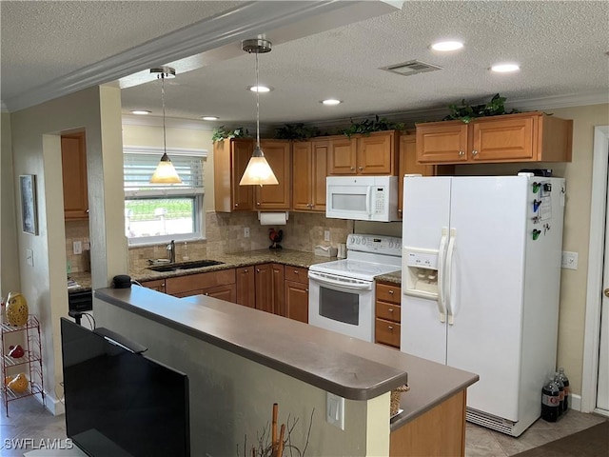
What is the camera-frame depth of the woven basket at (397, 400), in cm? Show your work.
Edges: (406, 384), (391, 417)
Real size across the line of sight ≈ 12.4 cm
Apparent size = √((406 − 391)² + (417 − 384)²) = 36 px
Focal length ≈ 510 px
Depth = focal length × real size ÷ apparent size = 510 × 12.4 ÷ 36 = 175.7 cm
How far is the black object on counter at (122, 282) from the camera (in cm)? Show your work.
Edges: (111, 281), (132, 281)
Real size across the line of sight ≈ 11.4 cm
Apparent size = 132 − 111 = 21 px
Depth = focal length × real size ÷ apparent size = 510 × 11.4 ÷ 21 = 276.9 cm
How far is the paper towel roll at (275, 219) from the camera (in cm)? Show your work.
Edges: (258, 218), (288, 218)
Real size across the line of sight ≈ 32.9 cm
Apparent size = 288 − 258 = 30 px
Depth = focal length × real size ÷ apparent size = 510 × 32.9 ÷ 30 = 559.3 cm
